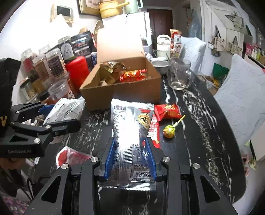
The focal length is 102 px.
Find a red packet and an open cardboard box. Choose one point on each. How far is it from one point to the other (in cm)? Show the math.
Red packet: pixel (132, 75), depth ≈ 34.1 cm
Open cardboard box: pixel (120, 92), depth ≈ 27.7 cm
Offset in the image plane ≈ 8.3 cm
Depth offset = 34.1 - 27.7 = 6.4 cm
Total distance = √(offset in the image plane² + depth offset²) = √(8.3² + 6.4²) = 10.5 cm
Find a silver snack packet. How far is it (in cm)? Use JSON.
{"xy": [131, 135], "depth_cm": 10.3}
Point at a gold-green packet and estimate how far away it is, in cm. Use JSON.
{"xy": [114, 65], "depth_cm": 33.7}
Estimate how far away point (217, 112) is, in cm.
25.3
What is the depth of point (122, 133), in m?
0.107
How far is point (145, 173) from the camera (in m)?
0.083
